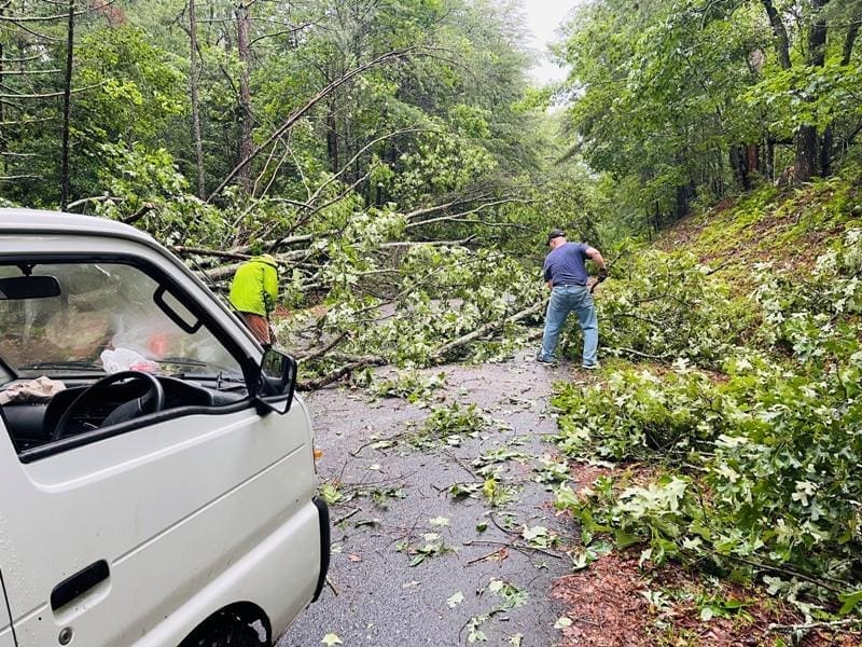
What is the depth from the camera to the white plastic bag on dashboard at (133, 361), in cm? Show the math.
Opposite edges: (102, 364), (159, 364)
Physical span across the line of sight ≈ 25.8 cm
Apparent span = 159 − 102 = 57 px
Focal length ≈ 550 px
Depth = focal length × physical span ÷ apparent span = 550 × 25.8 ÷ 57 = 248.9 cm
